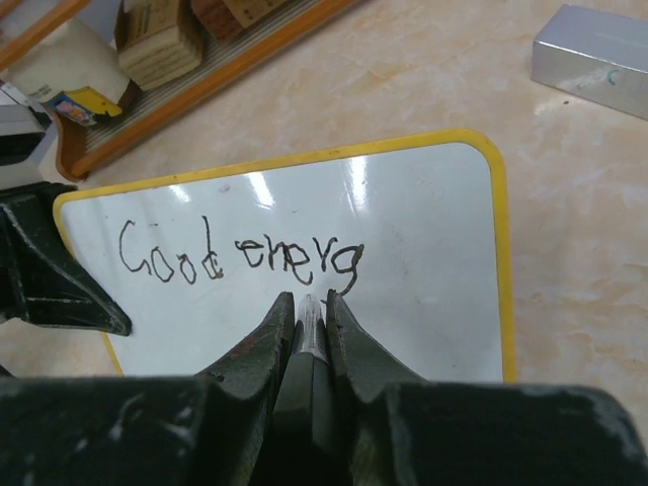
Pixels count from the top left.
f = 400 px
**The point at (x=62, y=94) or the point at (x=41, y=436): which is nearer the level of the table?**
point at (x=62, y=94)

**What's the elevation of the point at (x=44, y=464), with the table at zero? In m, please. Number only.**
0.281

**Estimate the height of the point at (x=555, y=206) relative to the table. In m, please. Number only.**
0.000

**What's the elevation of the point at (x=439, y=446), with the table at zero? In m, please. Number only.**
0.265

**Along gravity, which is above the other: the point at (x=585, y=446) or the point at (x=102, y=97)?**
point at (x=585, y=446)

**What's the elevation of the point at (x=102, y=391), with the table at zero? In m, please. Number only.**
0.278

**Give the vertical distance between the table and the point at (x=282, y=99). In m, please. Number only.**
0.000

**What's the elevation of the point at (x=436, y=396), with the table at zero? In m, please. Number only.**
0.264

